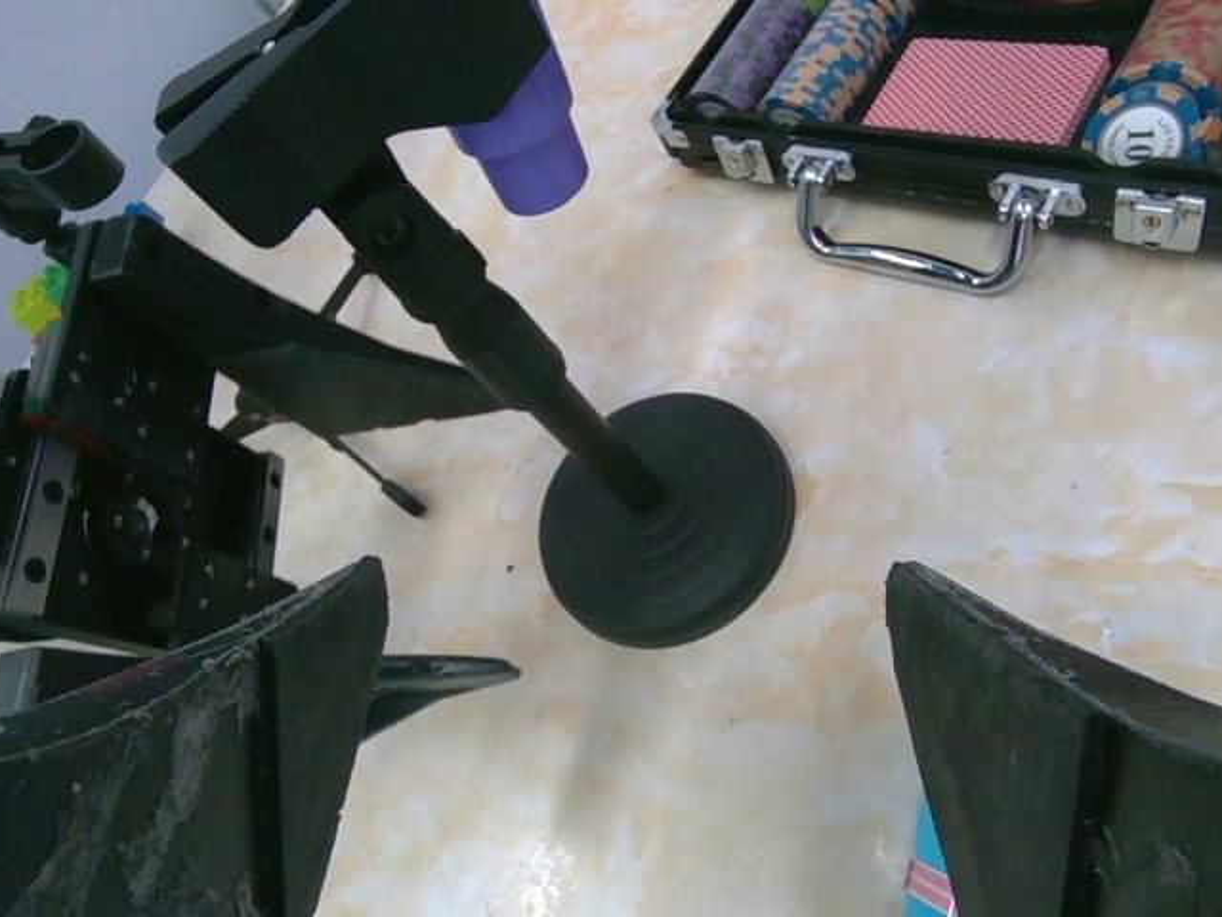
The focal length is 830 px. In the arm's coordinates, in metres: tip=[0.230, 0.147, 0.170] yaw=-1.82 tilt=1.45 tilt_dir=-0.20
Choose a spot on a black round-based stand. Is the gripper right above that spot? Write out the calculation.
Black round-based stand: pixel (659, 574)
Where the gripper would land: (839, 768)
Error right in the image ≈ -0.056 m
Error up in the image ≈ 0.074 m
Image right, in the arm's axes = (cos(yaw), sin(yaw)) = (cos(-1.82), sin(-1.82)) = (-0.247, -0.969)
Image up, in the arm's axes = (-sin(yaw), cos(yaw)) = (0.969, -0.247)
Move = error right · image right + error up · image up = -0.056 · (-0.247, -0.969) + 0.074 · (0.969, -0.247) = (0.086, 0.036) m
Target = tip + move = (0.230, 0.147) + (0.086, 0.036) = (0.316, 0.183) m
Length of the move = √(0.086² + 0.036²) = 0.093 m
Lined up (within 0.02 m)? 0.093 ≥ 0.02, so no
